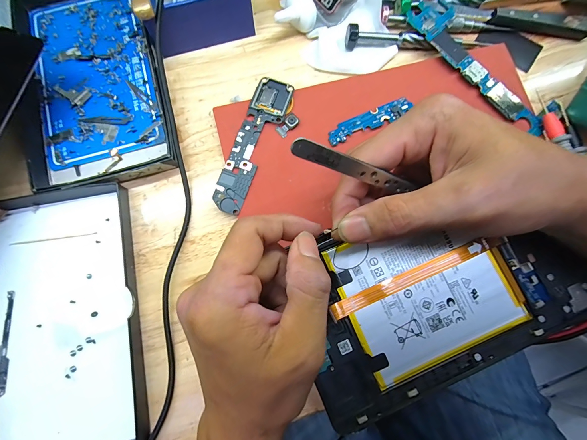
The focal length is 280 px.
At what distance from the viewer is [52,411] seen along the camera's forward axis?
189 millimetres

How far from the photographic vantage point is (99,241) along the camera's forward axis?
0.678ft

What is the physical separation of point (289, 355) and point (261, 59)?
0.227m

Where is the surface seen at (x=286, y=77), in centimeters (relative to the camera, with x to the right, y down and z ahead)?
(-0.6, -11.9, 23.5)

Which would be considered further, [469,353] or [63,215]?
[63,215]

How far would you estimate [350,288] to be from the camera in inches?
7.70

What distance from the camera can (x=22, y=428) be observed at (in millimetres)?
187

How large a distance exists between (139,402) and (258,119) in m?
0.215

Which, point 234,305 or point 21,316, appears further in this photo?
point 21,316

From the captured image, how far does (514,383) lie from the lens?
0.281 m

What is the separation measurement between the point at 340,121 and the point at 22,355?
0.924 ft

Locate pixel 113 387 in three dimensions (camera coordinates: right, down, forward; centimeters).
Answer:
(-12.3, 11.4, 19.2)

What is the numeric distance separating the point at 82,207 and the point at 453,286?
0.906 feet

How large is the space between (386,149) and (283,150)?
0.093 m

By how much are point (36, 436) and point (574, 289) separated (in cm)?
37.6

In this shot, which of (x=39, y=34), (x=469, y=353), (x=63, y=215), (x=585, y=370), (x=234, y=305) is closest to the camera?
(x=234, y=305)

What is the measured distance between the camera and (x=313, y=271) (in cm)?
13.4

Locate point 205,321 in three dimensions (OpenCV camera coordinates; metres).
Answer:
(-0.037, 0.043, 0.119)

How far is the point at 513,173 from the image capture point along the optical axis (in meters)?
0.129

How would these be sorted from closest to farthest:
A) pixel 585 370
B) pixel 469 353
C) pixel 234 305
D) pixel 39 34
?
pixel 234 305, pixel 469 353, pixel 39 34, pixel 585 370

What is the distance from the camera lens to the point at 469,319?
0.193 m

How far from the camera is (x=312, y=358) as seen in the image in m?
0.127
